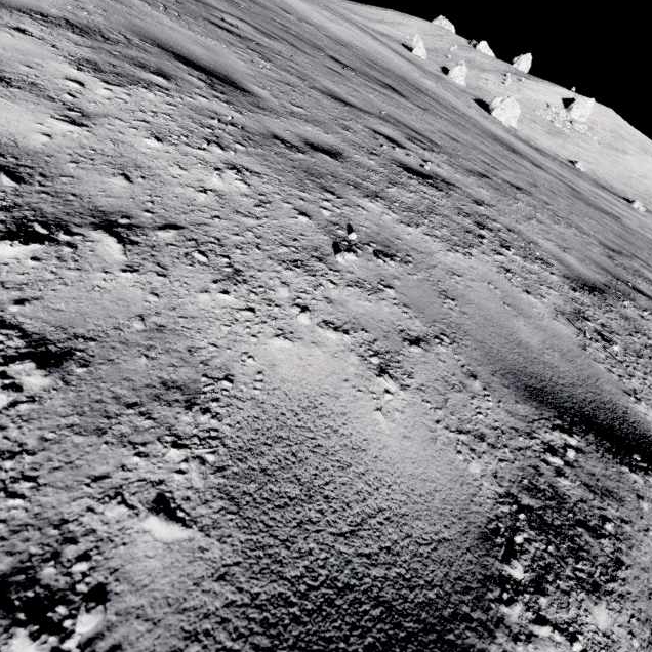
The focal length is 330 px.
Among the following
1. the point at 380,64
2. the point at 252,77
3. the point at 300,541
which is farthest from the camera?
the point at 380,64

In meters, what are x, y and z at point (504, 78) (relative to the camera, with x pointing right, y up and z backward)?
(29.29, 40.53, -53.64)

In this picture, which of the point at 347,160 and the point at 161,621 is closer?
the point at 161,621

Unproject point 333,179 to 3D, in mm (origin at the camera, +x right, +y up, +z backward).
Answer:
(57, 1079, -2424)

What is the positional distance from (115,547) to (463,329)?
5.25 feet

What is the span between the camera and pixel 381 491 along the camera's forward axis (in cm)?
94

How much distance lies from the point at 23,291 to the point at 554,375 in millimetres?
2286

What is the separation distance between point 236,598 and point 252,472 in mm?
251

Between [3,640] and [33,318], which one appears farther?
[33,318]

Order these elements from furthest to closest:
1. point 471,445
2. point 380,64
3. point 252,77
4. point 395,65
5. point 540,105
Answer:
point 540,105 → point 395,65 → point 380,64 → point 252,77 → point 471,445

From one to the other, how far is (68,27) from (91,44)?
279mm

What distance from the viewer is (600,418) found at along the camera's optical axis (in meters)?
1.65

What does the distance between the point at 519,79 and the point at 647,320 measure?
72371mm

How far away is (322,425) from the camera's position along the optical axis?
39.7 inches

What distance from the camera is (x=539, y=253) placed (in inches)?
138

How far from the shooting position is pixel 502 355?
1.69 metres

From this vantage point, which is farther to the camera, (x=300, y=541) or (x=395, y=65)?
(x=395, y=65)

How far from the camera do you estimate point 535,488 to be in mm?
1147

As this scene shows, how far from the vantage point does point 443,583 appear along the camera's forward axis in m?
0.83

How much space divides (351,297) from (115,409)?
0.98 m

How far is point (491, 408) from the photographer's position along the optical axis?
134 cm

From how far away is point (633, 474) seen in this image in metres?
1.43

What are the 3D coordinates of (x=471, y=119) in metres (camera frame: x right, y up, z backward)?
(7.36, 10.49, -16.64)
